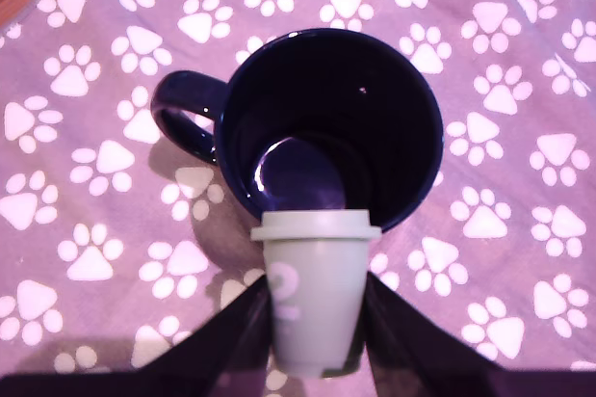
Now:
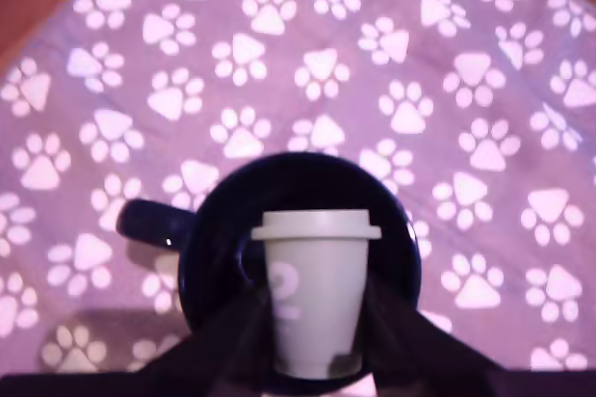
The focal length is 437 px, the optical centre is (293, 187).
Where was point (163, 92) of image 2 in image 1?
[193, 17]
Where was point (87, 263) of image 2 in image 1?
[109, 167]
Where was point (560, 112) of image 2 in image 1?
[571, 65]
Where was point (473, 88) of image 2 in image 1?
[489, 34]
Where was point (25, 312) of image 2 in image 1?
[45, 209]
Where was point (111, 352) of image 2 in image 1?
[127, 250]
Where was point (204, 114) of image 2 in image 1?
[231, 39]
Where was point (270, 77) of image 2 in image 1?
[296, 11]
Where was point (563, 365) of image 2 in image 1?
[566, 300]
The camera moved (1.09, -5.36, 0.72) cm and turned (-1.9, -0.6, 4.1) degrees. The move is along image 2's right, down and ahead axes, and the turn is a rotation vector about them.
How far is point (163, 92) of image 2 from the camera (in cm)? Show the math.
In image 1: (193, 17)
Lens distortion: small
With the camera's turn undone = (193, 17) rotated by (1.9, 0.6, -4.1) degrees = (184, 8)
Parallax in y = 8 - 92 = -84 px
Pixels from centre = 8 - 187 = -179 px
Depth = (focal length * move down - pixels from centre * move ahead) / parallax = (437 * (-5.36) - (-179) * 0.72) / (-84) = (-2342.32 - (-128.88)) / (-84) = -2213.44 / (-84) = 26.4 cm
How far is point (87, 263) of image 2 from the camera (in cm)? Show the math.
In image 1: (109, 167)
Lens distortion: small
With the camera's turn undone = (109, 167) rotated by (1.9, 0.6, -4.1) degrees = (113, 166)
Parallax in y = 166 - 263 = -97 px
Pixels from centre = 166 - 187 = -21 px
Depth = (focal length * move down - pixels from centre * move ahead) / parallax = (437 * (-5.36) - (-21) * 0.72) / (-97) = (-2342.32 - (-15.12)) / (-97) = -2327.2 / (-97) = 24.0 cm
